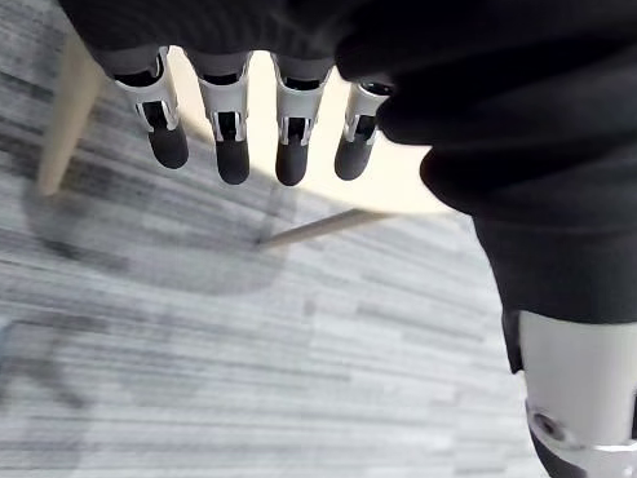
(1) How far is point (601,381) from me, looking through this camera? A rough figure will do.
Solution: 3 inches, roughly.
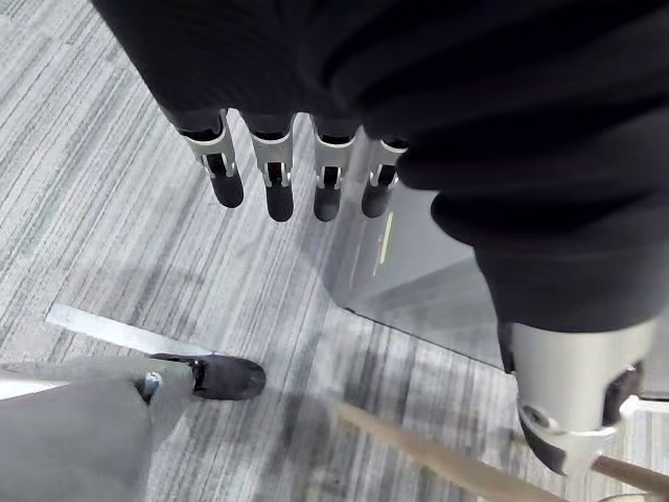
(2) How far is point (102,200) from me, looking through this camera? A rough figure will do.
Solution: 22 inches, roughly.
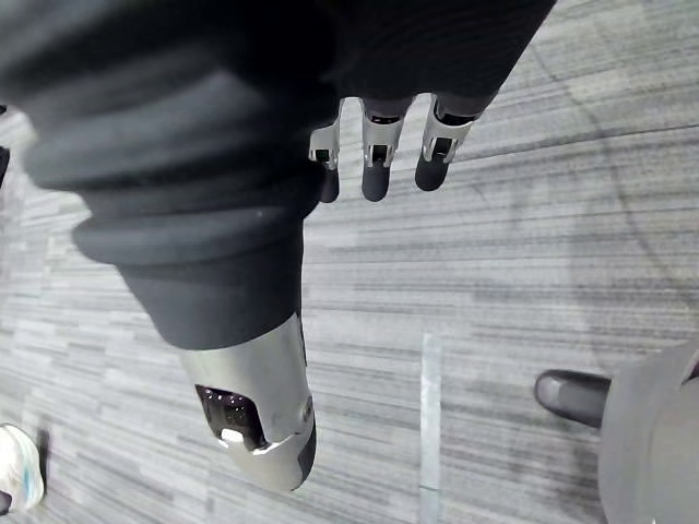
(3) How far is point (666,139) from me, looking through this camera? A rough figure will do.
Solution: 19 inches, roughly.
